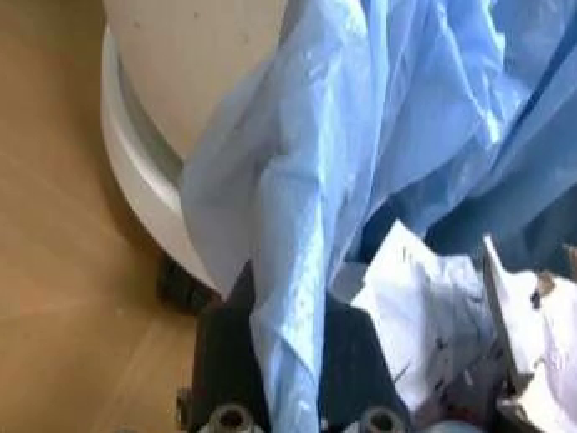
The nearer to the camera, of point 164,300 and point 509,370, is point 509,370.
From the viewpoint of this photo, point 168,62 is 0.37 metres away.
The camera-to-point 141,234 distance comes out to 0.54 metres.
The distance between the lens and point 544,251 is 0.22 metres.
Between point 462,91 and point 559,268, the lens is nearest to point 462,91.
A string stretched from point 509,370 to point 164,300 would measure 0.40 metres.
